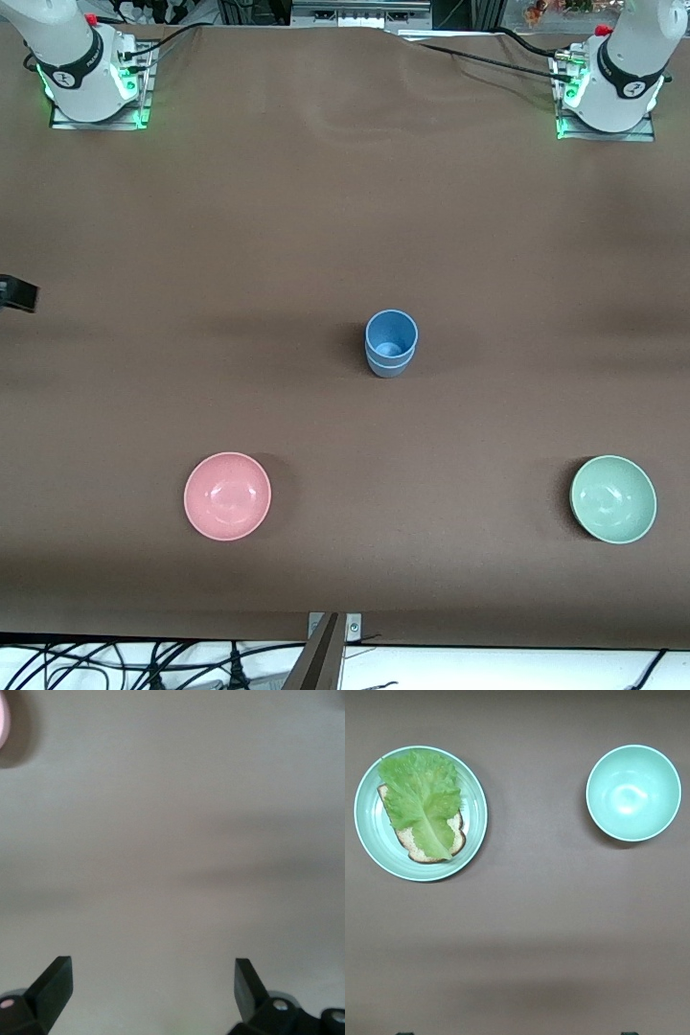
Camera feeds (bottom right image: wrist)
Prompt: will need to grip the pale green bowl near (x=634, y=793), how wide is it
In millimeters, please. Reply in plain English.
Response: Probably around 137 mm.

